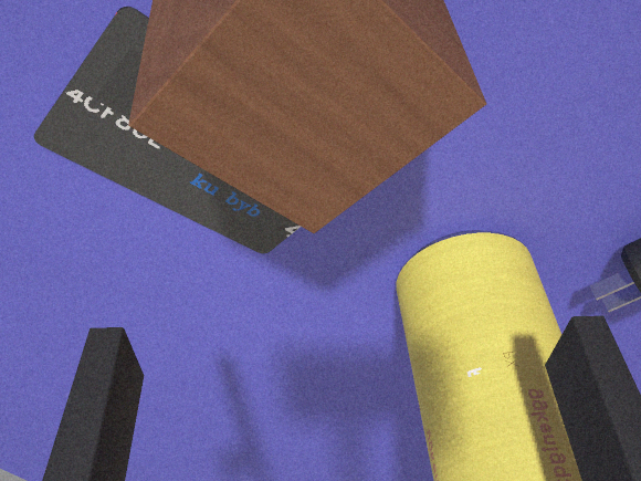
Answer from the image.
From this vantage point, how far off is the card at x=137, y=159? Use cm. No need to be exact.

approx. 18 cm

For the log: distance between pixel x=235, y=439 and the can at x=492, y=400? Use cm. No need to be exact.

approx. 21 cm

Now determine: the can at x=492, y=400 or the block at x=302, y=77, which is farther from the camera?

the can

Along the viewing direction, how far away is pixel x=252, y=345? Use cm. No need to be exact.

approx. 27 cm

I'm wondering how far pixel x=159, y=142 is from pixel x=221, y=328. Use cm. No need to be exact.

approx. 15 cm

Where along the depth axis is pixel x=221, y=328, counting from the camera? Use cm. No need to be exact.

approx. 26 cm

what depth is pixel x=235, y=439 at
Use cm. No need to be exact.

approx. 35 cm

